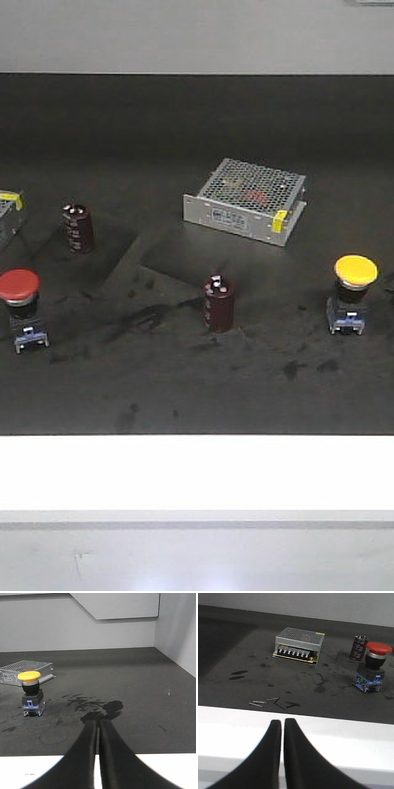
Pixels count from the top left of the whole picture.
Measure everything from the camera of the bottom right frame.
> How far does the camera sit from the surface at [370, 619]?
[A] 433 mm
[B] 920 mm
[B]
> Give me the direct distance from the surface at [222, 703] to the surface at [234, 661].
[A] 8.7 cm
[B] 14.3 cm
[B]
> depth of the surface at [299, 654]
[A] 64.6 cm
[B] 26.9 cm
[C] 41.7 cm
[C]
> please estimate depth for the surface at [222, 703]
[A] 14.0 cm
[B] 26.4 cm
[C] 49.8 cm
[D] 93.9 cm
[B]
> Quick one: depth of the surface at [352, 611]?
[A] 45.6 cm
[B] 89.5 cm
[B]
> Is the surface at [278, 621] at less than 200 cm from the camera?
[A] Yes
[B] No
[A]
